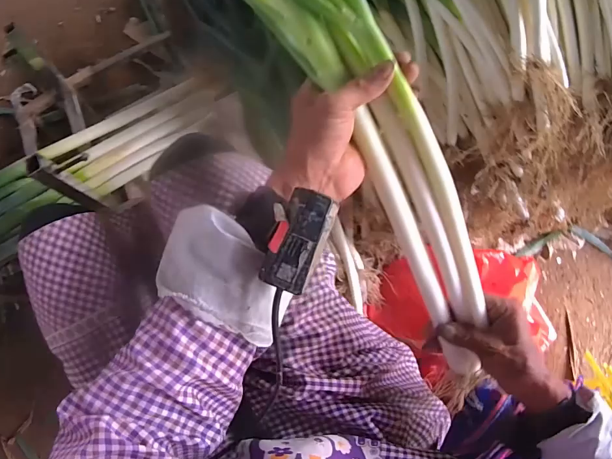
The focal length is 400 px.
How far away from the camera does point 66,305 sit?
1.122 ft

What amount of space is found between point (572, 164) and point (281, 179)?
0.55 meters

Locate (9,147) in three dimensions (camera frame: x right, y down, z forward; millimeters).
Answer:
(-873, -226, 930)

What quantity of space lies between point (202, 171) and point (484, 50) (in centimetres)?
49.2

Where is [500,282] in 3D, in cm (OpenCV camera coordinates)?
(40.0, 11.5, 74.9)

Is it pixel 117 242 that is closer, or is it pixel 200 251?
pixel 200 251

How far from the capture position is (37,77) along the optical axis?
634 millimetres

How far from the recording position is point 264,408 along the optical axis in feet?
1.37

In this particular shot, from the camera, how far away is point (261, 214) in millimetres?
297

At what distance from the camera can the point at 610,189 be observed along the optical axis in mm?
607

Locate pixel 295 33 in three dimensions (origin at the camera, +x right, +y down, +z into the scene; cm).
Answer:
(-0.7, -17.2, 32.4)

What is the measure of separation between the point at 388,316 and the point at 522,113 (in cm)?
52.6

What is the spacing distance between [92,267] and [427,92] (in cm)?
57.2

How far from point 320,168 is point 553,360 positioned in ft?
3.24

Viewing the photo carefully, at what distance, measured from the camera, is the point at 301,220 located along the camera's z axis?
25.9 centimetres

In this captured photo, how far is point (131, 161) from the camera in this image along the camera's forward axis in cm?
64.8

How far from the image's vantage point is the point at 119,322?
36.4cm

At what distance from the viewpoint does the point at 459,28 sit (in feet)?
1.92

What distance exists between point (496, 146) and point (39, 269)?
2.122 ft
